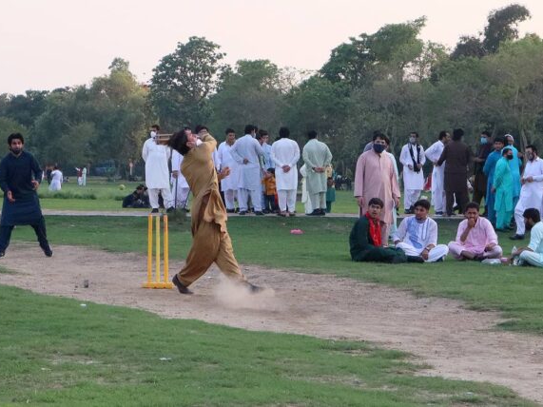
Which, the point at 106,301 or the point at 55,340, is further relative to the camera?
the point at 106,301

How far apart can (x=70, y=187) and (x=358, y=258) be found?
44.2 metres

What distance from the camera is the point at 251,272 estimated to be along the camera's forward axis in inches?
651

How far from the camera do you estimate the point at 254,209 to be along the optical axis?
2644 centimetres

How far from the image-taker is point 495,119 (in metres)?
66.9

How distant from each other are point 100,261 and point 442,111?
2081 inches

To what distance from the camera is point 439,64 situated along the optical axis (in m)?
79.1

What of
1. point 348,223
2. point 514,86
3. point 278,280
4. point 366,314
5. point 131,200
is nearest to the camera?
point 366,314

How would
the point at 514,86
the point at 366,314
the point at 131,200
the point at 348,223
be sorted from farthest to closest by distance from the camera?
1. the point at 514,86
2. the point at 131,200
3. the point at 348,223
4. the point at 366,314

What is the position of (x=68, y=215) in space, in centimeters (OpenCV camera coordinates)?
(-452, 27, 2672)

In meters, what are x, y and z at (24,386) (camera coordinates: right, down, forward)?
(-1.62, 1.20, 7.84)

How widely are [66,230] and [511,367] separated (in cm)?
1585

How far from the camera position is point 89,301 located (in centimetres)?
1262

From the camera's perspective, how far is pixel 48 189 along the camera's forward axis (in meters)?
50.6

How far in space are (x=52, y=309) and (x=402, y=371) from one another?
396 centimetres

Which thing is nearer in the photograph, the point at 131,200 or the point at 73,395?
the point at 73,395

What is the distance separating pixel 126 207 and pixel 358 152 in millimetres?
39910

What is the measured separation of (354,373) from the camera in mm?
8641

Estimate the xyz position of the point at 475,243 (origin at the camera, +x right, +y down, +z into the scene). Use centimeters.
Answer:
(304, 60, 1798)

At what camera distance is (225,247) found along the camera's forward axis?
13.4 m

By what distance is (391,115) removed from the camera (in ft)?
231

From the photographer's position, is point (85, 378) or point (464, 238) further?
point (464, 238)

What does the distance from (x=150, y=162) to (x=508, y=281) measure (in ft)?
41.0
